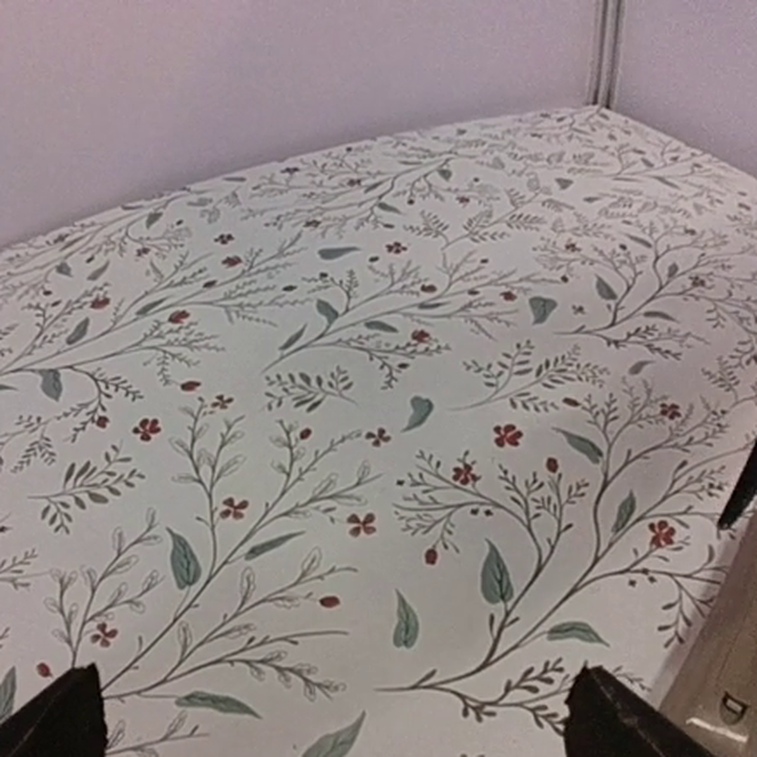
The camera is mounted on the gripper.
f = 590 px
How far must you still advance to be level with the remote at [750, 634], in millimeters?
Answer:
About 66 mm
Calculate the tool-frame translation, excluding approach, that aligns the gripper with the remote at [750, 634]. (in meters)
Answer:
0.167 m to the right, then 0.075 m down
